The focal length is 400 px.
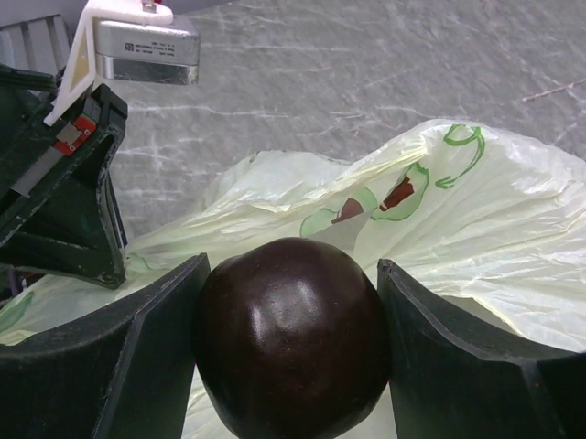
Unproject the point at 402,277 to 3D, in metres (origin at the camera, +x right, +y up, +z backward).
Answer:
(0.033, -0.018, -0.120)

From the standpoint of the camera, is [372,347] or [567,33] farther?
[567,33]

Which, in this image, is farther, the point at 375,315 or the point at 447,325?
the point at 375,315

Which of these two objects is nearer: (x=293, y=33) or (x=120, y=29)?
(x=120, y=29)

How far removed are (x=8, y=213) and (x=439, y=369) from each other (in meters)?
0.202

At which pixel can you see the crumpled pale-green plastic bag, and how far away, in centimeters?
(481, 210), 17.9 centimeters

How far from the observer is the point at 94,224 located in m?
0.228

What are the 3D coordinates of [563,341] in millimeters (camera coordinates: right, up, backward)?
(113, -51, -160)

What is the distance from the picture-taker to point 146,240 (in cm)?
24.3

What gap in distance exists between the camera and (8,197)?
18.9 cm

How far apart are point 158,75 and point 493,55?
1.565ft

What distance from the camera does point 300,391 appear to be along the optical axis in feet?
0.342

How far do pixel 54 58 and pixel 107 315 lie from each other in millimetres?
505

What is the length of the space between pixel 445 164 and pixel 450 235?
0.116ft

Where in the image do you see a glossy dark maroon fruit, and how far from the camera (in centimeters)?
(293, 348), 10.6 centimeters

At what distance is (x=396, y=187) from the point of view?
194 millimetres

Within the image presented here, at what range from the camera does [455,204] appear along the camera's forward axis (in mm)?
184

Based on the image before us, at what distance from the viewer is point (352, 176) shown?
201 mm

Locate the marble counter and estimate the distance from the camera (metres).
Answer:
(371,64), 0.489 metres

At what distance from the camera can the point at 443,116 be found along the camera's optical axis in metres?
0.460
